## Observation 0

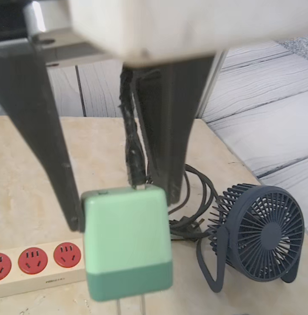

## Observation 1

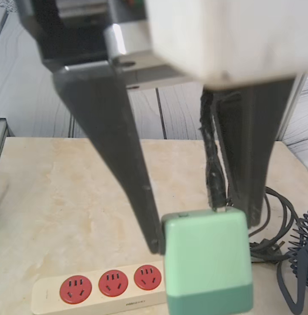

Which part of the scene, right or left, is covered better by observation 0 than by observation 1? right
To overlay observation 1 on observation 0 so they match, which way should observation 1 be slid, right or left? left
